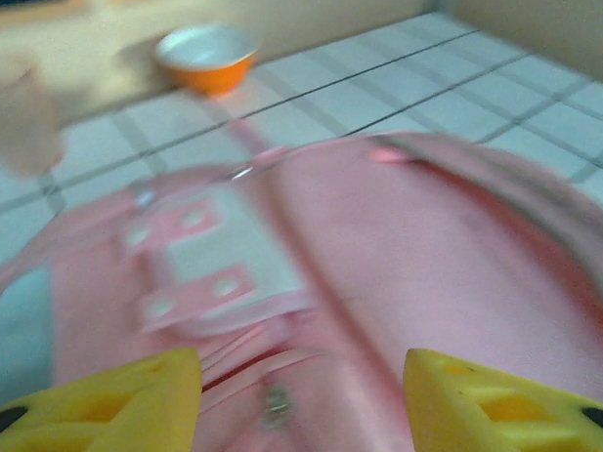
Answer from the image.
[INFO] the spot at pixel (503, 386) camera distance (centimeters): 7.3
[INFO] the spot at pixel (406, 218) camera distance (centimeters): 22.6
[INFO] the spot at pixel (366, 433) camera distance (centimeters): 14.8
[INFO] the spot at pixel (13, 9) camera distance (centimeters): 37.8
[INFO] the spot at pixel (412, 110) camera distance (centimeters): 49.3
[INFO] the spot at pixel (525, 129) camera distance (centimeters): 47.7
